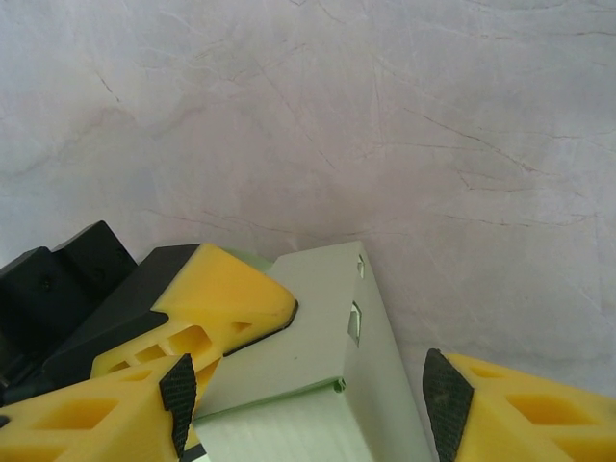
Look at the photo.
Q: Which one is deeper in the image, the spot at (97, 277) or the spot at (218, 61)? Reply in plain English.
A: The spot at (218, 61), it's more distant.
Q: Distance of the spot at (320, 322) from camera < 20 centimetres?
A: Yes.
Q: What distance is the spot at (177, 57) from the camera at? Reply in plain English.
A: Maybe 19.4 centimetres.
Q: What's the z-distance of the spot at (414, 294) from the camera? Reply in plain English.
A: The spot at (414, 294) sits about 17.8 centimetres away.
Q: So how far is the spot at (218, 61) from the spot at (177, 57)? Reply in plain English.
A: My estimate is 2.5 centimetres.
